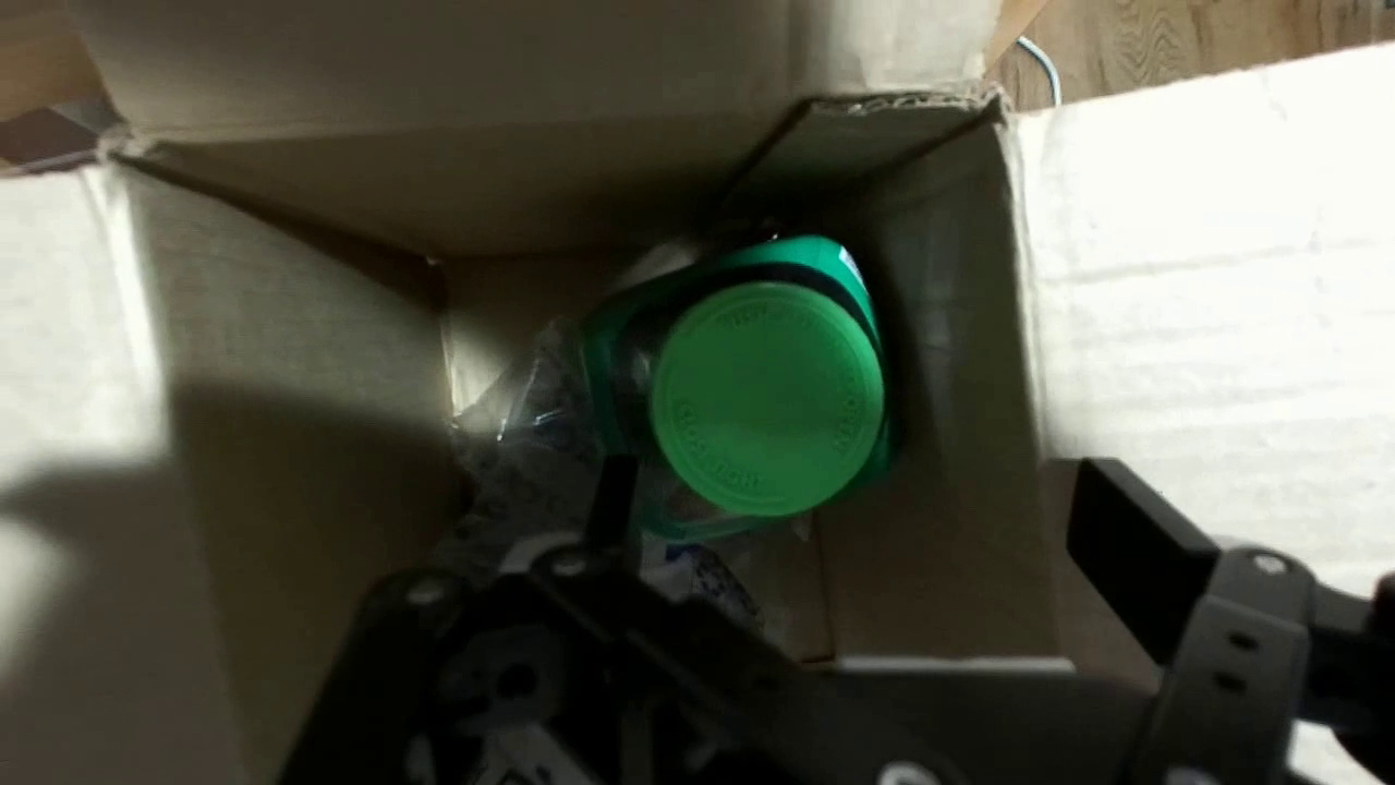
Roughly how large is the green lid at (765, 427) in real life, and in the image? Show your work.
True span ≈ 5.7 cm
Opposite edges: (759, 515), (775, 282)
Span in pixels = √((775 - 759)² + (515 - 282)²) = 234 px
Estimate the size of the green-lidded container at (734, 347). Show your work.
True span ≈ 7.5 cm
Opposite edges: (703, 261), (779, 520)
Span in pixels = √((779 - 703)² + (520 - 261)²) = 270 px
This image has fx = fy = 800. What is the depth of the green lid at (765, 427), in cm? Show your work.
Depth = focal length · true span / span in pixels = 800 · 5.7 / 234 = 19.5 cm
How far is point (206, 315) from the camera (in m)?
0.165
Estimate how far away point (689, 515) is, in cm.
24.1
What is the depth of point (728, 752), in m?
0.080
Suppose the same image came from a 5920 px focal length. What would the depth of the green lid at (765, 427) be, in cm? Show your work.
Depth = focal length · true span / span in pixels = 5920 · 5.7 / 234 = 144.2 cm
